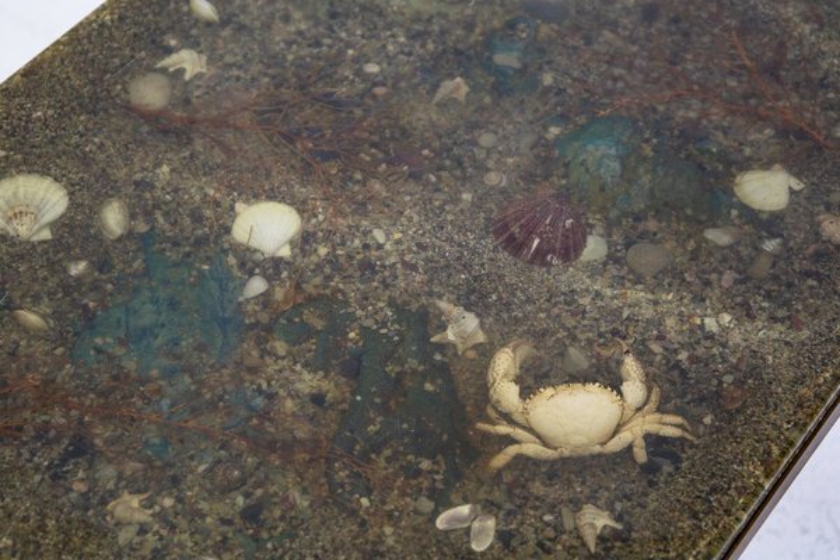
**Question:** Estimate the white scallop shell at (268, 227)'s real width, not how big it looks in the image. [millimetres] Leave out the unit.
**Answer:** 45

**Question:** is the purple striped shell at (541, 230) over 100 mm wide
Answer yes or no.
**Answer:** No

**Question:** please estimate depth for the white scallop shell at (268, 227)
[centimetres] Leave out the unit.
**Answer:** 99.3

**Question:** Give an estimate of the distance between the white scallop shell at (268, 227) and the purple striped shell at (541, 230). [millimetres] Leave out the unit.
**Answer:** 182

